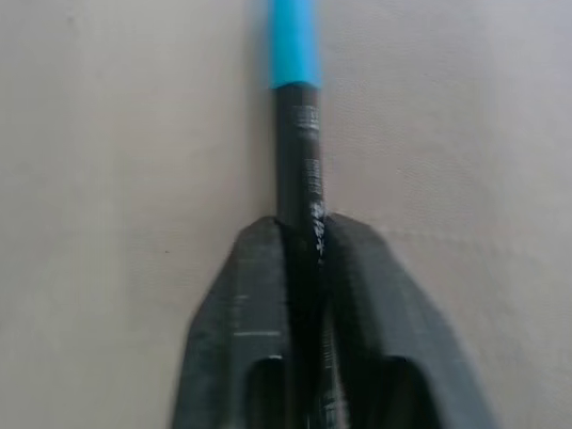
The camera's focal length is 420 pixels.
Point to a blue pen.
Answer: (x=295, y=145)
